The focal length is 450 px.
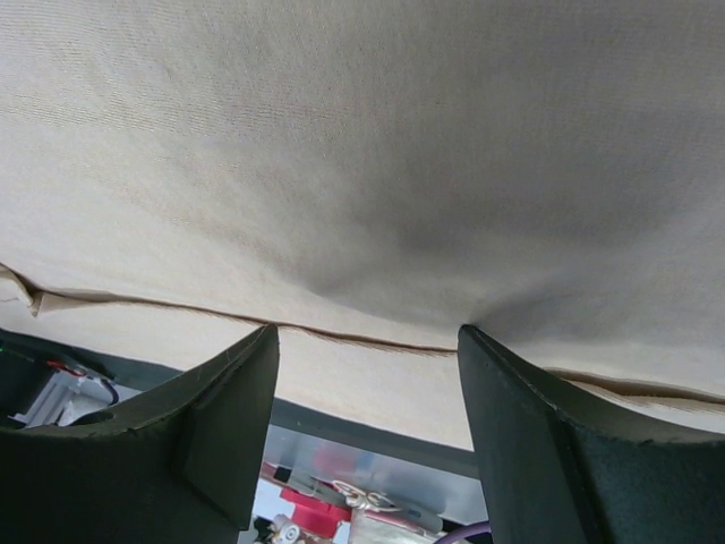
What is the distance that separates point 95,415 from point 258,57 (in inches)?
2.76

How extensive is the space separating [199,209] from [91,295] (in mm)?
170

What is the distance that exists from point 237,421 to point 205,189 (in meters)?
0.066

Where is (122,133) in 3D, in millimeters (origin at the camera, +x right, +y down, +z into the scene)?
(-66, -39, 117)

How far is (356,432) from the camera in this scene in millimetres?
345

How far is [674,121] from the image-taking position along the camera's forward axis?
71mm

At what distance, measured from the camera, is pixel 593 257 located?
0.105 m

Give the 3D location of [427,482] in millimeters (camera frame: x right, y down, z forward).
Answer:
(56, 202, 441)

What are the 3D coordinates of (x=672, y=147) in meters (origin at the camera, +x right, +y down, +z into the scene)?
(0.051, -0.022, 0.075)

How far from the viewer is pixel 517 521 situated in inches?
3.50

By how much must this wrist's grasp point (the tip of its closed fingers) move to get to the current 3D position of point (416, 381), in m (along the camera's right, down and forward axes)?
(0.022, 0.030, 0.060)

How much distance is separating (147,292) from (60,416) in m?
0.408

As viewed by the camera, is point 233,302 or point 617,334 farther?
point 233,302

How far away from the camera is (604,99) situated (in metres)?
0.071

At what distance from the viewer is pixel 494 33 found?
68 mm

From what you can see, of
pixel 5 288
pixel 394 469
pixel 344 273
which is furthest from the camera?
pixel 394 469

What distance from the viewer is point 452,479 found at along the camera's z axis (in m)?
0.390

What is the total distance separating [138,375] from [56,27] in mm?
410

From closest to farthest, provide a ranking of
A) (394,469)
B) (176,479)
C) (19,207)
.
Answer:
(176,479)
(19,207)
(394,469)

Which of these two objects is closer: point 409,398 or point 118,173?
point 118,173

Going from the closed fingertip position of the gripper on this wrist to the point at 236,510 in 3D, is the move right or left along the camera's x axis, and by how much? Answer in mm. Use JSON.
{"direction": "left", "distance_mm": 30}

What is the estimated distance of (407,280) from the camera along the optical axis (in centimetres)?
13.8

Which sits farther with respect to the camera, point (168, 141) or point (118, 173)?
point (118, 173)

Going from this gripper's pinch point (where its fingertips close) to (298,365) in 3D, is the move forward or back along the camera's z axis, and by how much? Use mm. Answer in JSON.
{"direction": "forward", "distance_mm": 93}

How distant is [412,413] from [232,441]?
17.3 cm

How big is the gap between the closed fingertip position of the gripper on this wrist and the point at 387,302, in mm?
13

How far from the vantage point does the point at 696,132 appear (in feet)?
0.235
